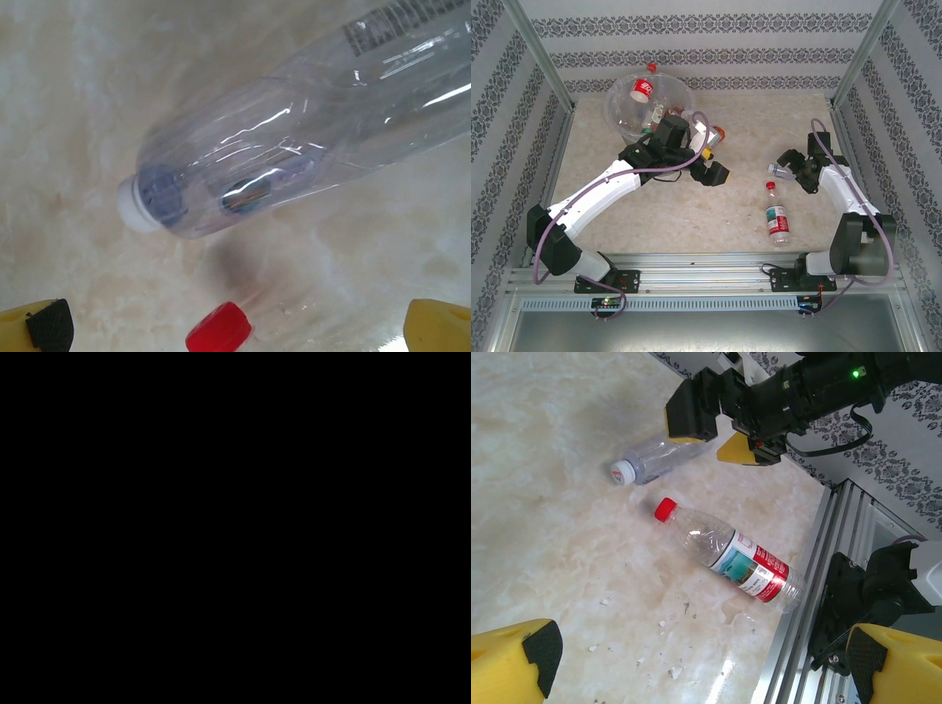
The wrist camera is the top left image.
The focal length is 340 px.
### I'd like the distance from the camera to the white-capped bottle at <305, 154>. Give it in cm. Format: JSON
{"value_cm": 17.2}

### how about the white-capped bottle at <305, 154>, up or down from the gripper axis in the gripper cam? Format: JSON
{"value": "up"}

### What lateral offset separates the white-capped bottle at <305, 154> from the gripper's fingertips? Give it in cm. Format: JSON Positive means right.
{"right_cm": 3.5}

